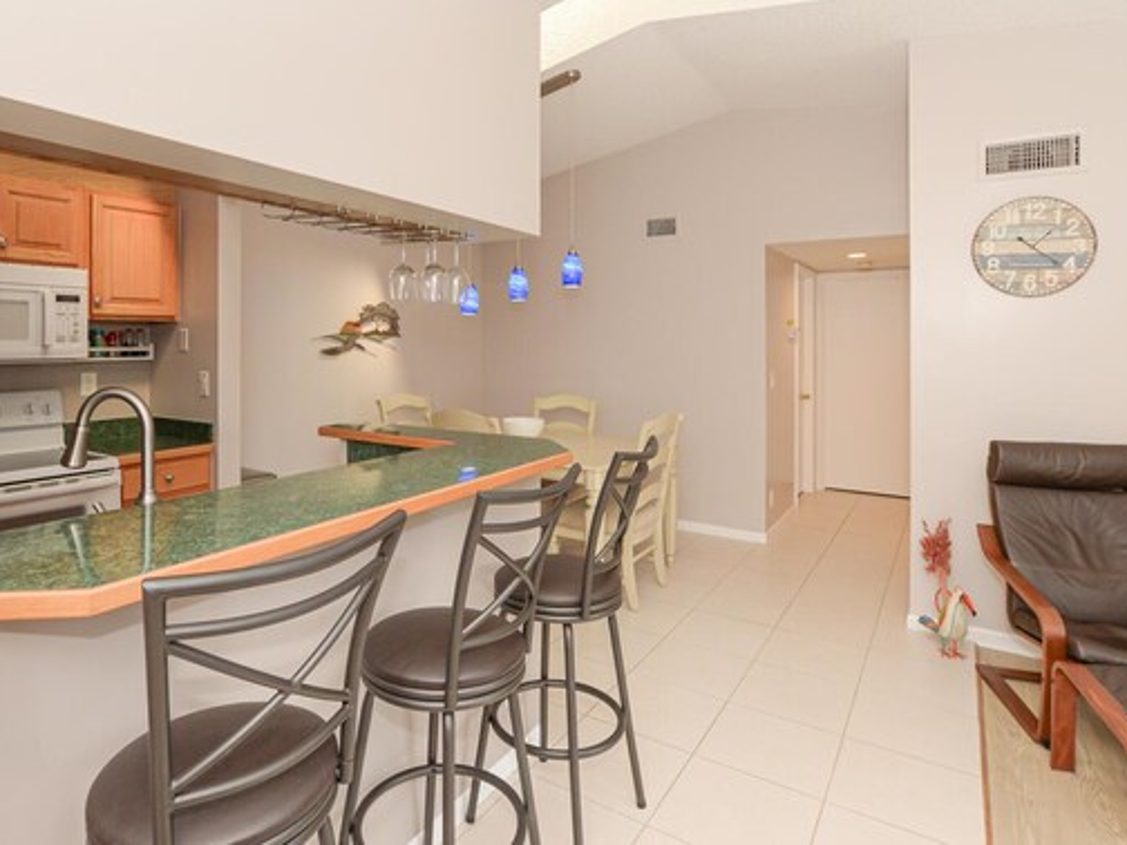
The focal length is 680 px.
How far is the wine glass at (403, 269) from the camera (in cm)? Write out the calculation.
Edges: (402, 244), (402, 302)
True size ≈ 22.0 cm
Size in the image = 302 − 244 = 58 px
Distance from the camera = focal length × true size / size in the image = 680 × 22.0 / 58 = 257.9 cm
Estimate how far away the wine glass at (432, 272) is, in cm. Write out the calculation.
Edges: (435, 242), (430, 302)
True size ≈ 22.9 cm
Size in the image = √((435 − 430)² + (302 − 242)²) = 60 px
Distance from the camera = focal length × true size / size in the image = 680 × 22.9 / 60 = 259.5 cm
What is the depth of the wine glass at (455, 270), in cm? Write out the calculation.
Edges: (458, 243), (455, 305)
True size ≈ 23.7 cm
Size in the image = √((458 − 455)² + (305 − 243)²) = 62 px
Distance from the camera = focal length × true size / size in the image = 680 × 23.7 / 62 = 259.9 cm
